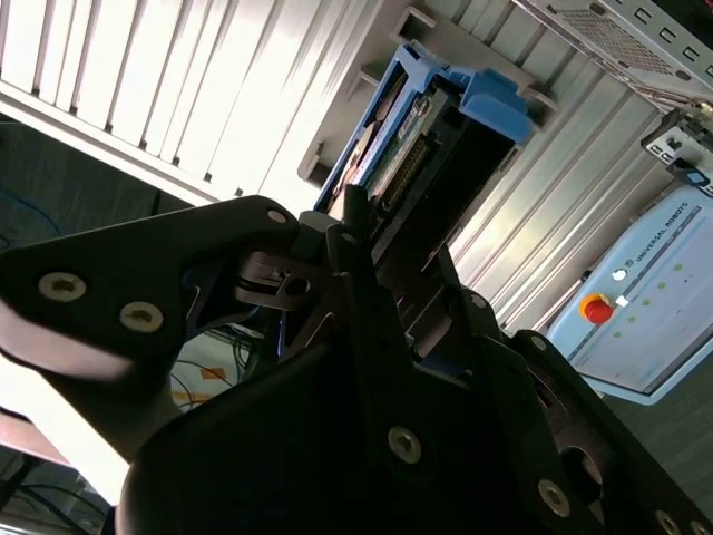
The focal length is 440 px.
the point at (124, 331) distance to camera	6.7cm
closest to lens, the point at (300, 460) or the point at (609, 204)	the point at (300, 460)
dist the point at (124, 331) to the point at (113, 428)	1.4cm
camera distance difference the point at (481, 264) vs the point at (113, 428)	50.2cm
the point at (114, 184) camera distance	140.6cm
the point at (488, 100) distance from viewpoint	11.7cm
